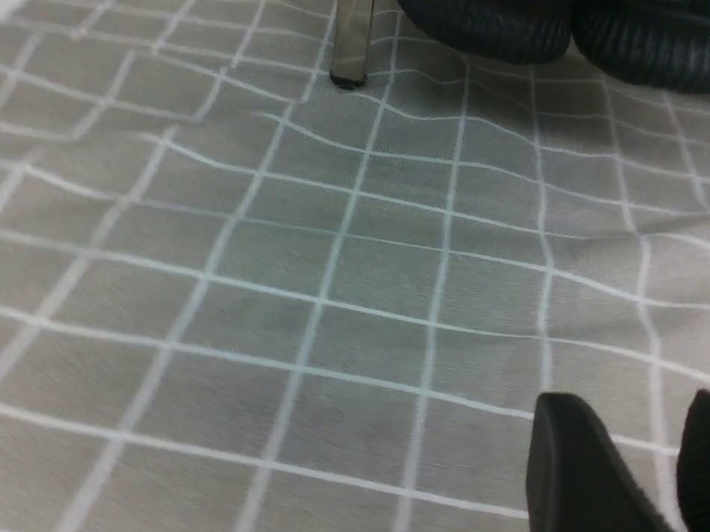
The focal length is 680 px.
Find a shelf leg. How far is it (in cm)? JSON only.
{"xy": [352, 45], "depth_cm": 38.7}
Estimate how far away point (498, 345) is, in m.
0.275
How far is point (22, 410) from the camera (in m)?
0.218
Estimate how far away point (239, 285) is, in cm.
27.4
